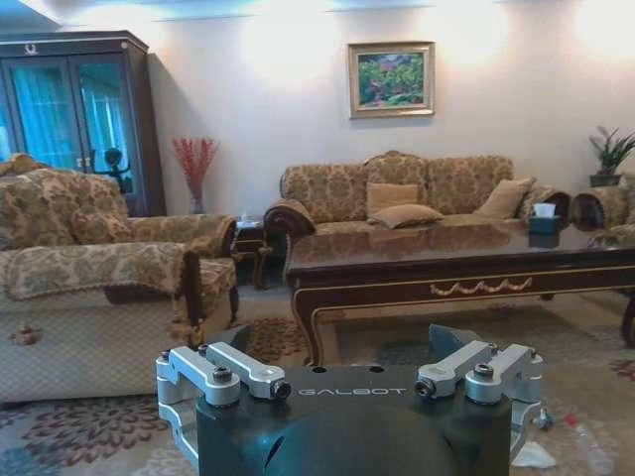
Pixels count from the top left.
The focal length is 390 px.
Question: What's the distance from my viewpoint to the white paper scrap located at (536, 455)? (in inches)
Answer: ~47.0 in

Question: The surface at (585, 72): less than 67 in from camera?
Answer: No

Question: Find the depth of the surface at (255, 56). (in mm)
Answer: ~3541 mm

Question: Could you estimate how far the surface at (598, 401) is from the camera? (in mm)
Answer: ~1464 mm

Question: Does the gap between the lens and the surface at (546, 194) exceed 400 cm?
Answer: No

